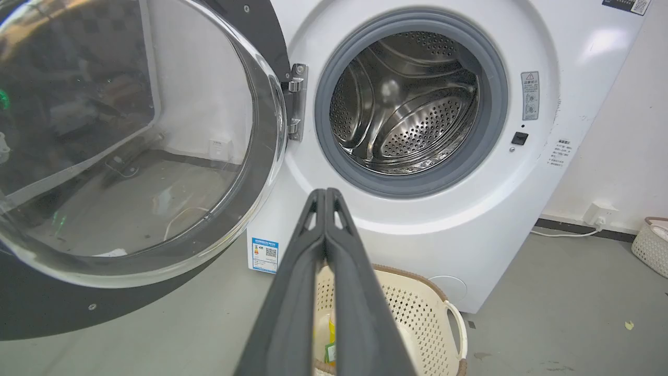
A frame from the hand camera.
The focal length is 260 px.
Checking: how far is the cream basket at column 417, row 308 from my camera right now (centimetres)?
About 57.8 cm from the camera.

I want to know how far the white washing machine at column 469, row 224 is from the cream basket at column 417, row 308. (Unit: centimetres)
I'd say 23.0 cm.

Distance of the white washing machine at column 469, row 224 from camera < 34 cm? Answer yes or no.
no

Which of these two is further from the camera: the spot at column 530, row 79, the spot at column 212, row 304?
The spot at column 212, row 304 is farther.

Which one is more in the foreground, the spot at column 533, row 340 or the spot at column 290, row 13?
Looks like the spot at column 290, row 13.

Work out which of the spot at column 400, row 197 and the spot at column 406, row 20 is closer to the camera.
It looks like the spot at column 406, row 20 is nearer.

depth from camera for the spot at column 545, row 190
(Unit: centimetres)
Its depth is about 46.1 cm.

